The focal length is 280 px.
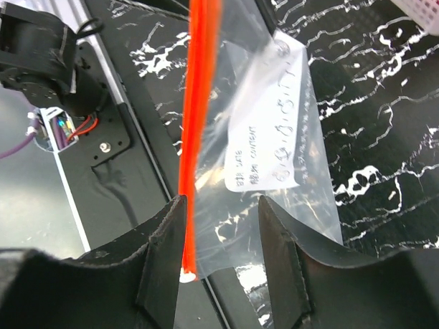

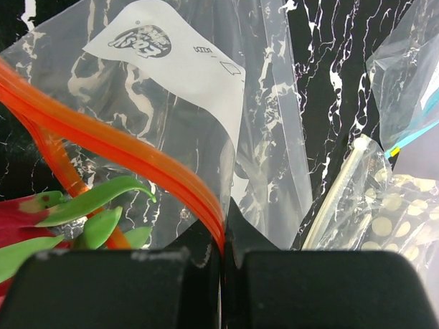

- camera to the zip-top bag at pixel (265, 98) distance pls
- 285 millimeters
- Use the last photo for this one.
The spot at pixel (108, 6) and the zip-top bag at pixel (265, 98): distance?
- 159 millimeters
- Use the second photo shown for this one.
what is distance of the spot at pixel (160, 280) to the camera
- 32 millimeters
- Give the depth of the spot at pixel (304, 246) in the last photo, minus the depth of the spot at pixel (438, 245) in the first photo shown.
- 95 millimeters
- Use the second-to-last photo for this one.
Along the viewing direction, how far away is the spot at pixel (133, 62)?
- 425 millimeters
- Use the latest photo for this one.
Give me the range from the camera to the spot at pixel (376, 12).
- 316 millimeters
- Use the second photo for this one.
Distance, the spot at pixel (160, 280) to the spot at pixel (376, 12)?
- 388 millimeters
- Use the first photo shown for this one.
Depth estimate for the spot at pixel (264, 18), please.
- 119 millimeters
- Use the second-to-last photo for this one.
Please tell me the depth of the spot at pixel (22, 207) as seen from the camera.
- 408 millimeters
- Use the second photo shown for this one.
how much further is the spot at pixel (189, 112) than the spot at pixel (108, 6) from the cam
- 43 millimeters
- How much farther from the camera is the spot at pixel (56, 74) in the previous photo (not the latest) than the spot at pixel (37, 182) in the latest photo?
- 81 millimeters
